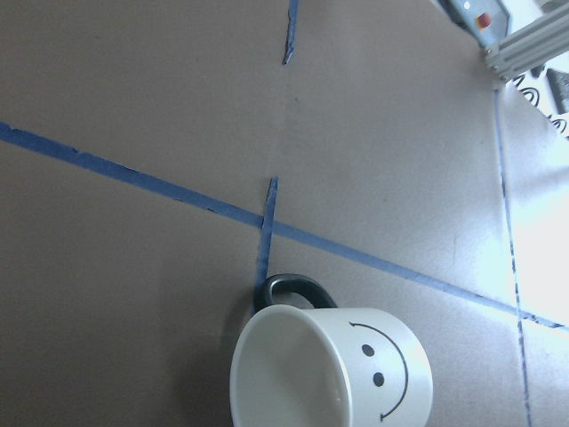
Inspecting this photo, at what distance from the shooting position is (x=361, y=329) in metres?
0.232

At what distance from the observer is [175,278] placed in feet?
0.848

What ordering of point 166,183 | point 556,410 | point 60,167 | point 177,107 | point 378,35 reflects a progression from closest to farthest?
point 60,167 → point 166,183 → point 177,107 → point 378,35 → point 556,410

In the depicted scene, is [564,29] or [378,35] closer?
[378,35]

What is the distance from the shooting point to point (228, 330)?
0.274 meters

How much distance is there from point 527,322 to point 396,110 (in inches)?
13.83

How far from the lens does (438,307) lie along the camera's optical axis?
0.456 metres

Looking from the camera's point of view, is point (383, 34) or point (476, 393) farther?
point (383, 34)

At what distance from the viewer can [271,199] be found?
0.330m

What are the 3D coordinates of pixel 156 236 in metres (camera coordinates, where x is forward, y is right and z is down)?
(0.257, -0.080, 0.013)

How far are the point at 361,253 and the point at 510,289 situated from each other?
1.004ft

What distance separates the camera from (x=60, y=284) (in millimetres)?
216

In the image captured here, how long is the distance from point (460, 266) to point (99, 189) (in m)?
0.427

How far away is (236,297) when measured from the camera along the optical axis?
285 millimetres

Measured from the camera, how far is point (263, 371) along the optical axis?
241mm

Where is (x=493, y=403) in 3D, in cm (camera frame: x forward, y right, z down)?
(47.4, 24.1, 21.7)

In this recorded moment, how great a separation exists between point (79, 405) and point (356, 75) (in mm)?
404

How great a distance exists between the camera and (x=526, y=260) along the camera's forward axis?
60.0cm

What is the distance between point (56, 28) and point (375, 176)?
0.311 meters

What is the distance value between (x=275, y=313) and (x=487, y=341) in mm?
377

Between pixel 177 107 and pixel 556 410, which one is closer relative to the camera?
pixel 177 107

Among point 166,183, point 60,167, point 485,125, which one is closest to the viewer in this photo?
point 60,167

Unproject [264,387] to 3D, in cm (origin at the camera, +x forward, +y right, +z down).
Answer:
(23.9, -1.2, 10.0)
